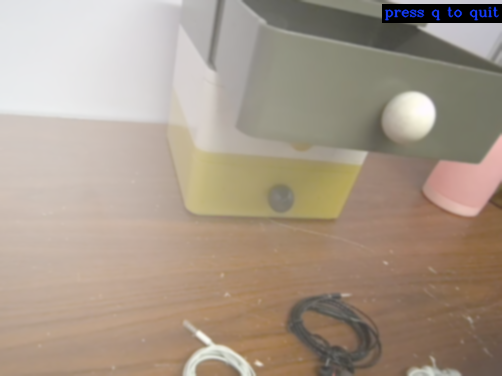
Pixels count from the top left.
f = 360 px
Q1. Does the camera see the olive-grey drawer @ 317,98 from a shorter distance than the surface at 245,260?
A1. yep

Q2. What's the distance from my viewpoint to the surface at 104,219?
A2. 0.345 m

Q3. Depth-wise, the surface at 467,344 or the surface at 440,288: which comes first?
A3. the surface at 467,344

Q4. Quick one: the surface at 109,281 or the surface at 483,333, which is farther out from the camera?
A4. the surface at 483,333

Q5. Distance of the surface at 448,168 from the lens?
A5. 0.569 m

